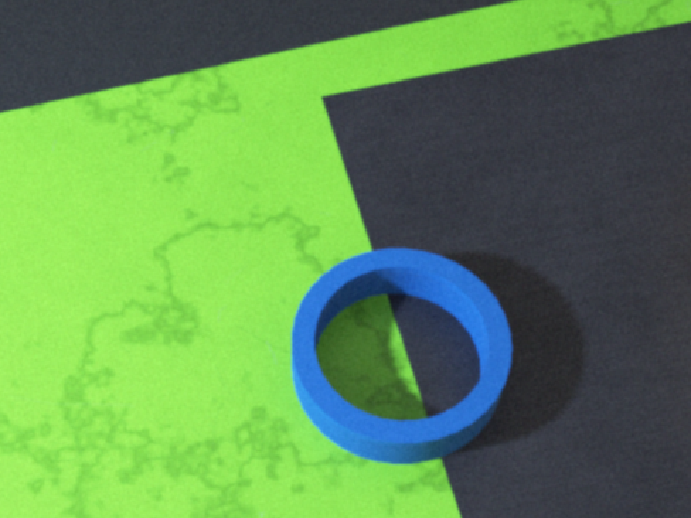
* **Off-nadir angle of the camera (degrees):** 32
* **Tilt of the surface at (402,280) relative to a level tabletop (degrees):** 90
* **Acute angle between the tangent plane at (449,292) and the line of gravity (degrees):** 1
